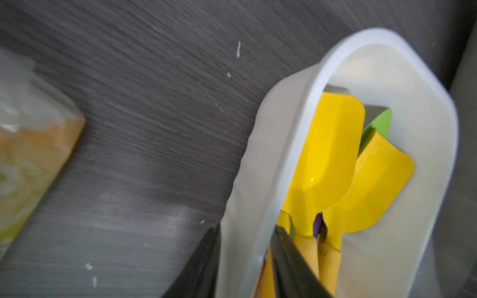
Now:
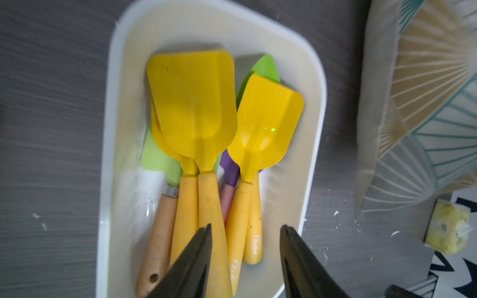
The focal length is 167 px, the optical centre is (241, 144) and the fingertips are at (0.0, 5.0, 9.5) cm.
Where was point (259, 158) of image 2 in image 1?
[344, 219]
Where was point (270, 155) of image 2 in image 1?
[359, 218]
